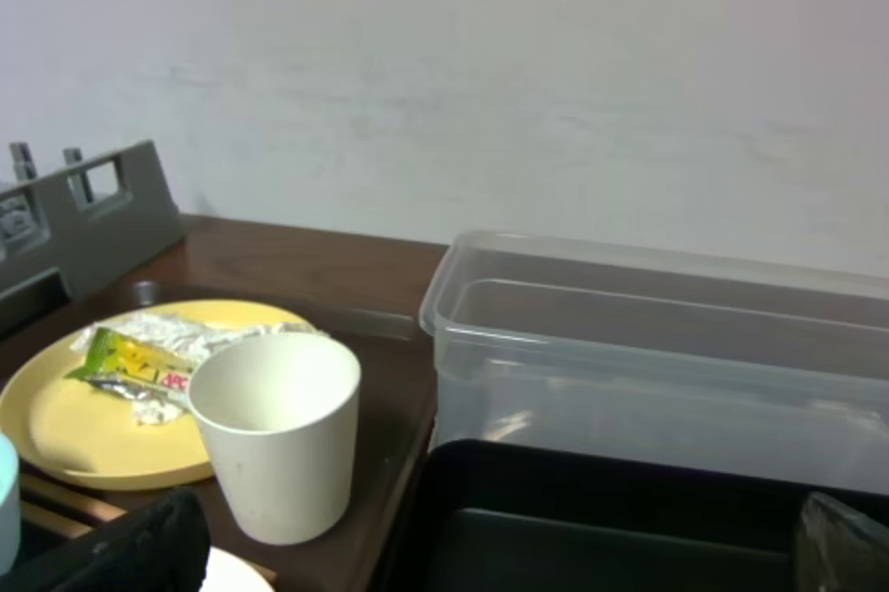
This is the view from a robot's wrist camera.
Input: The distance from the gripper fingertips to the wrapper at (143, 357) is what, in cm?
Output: 35.4
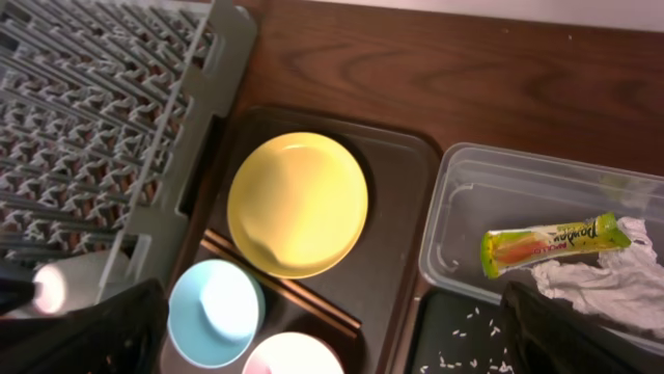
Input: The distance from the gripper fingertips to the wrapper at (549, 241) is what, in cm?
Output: 33.3
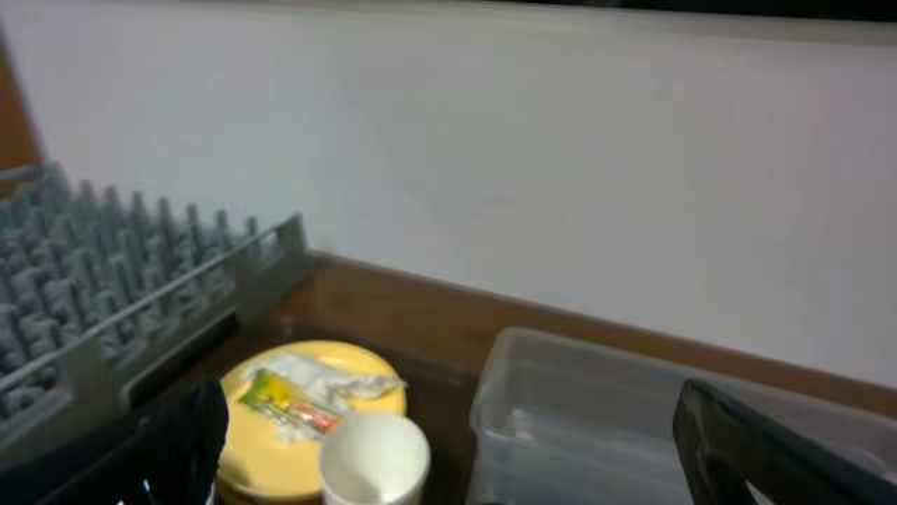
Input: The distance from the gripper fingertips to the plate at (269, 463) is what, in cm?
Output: 36.0
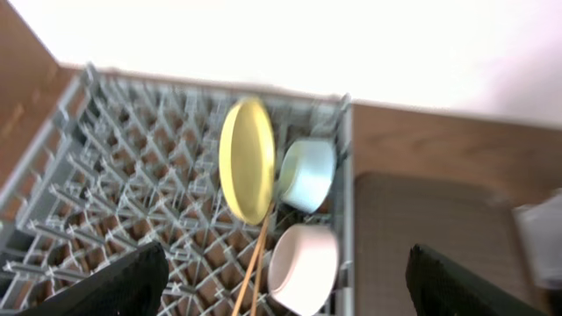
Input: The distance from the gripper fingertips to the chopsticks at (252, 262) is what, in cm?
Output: 36.6
